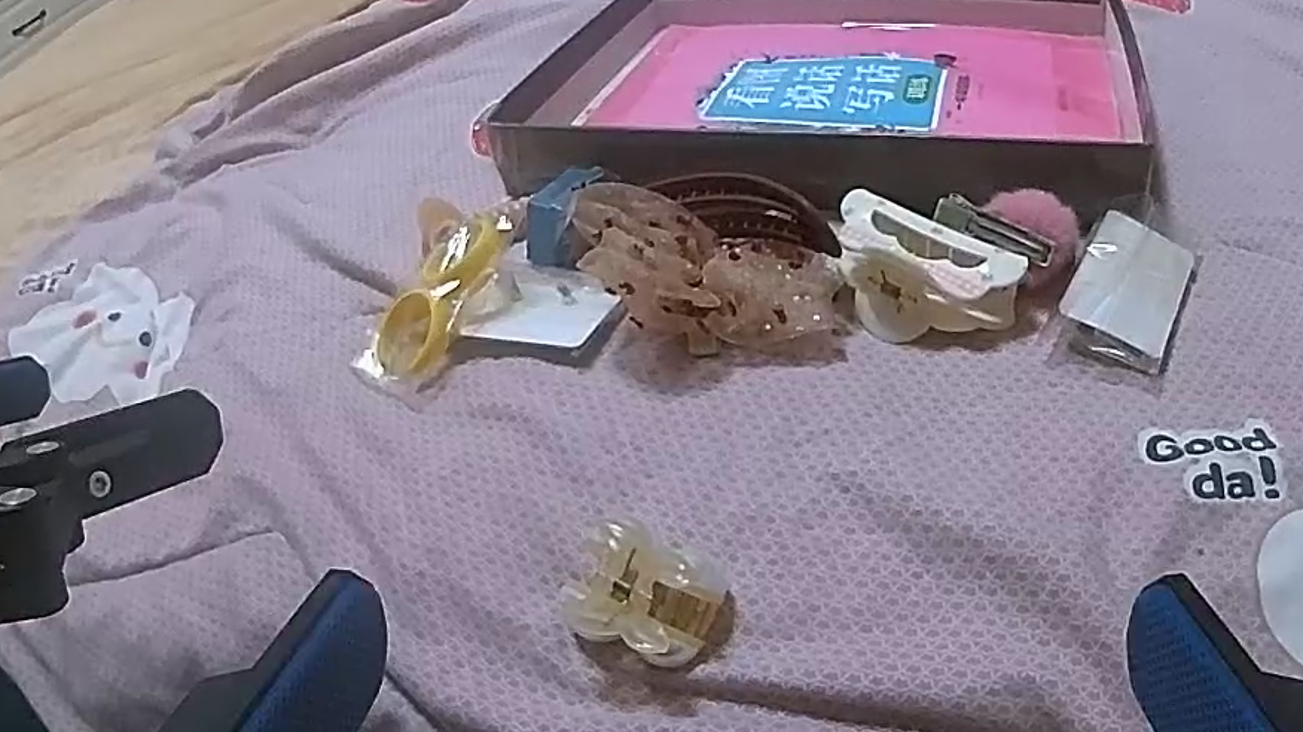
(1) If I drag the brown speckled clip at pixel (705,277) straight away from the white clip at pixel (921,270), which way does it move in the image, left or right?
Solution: left
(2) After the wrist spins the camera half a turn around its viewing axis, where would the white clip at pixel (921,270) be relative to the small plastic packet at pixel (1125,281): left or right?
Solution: right
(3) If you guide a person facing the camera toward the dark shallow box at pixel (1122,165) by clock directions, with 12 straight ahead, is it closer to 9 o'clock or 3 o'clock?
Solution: 9 o'clock
